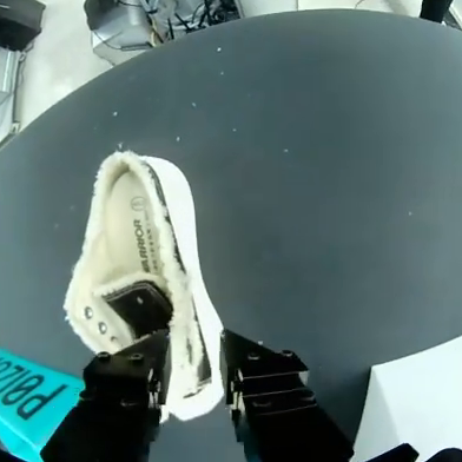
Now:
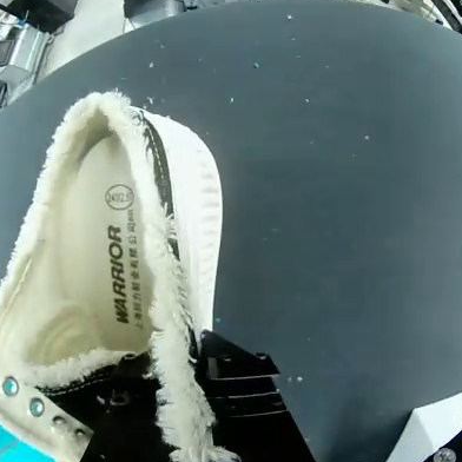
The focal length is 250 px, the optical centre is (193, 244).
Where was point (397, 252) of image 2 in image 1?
[322, 239]
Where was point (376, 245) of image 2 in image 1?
[301, 236]
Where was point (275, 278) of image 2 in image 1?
[225, 269]
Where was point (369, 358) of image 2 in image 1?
[314, 323]
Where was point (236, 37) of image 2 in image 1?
[176, 79]
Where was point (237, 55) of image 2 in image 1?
[178, 98]
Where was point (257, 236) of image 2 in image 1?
[208, 241]
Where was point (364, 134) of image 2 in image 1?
[284, 150]
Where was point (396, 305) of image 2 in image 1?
[328, 280]
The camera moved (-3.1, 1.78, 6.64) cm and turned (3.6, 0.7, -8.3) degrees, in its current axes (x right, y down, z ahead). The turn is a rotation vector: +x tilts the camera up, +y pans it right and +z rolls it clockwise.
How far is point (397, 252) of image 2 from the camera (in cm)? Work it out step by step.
Same point in image 1: (322, 239)
Lens distortion: too large to triangulate
Depth by eye ≈ 12.4 cm
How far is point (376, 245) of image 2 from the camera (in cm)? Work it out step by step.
Same point in image 1: (301, 236)
Lens distortion: too large to triangulate
Depth by eye ≈ 12.9 cm
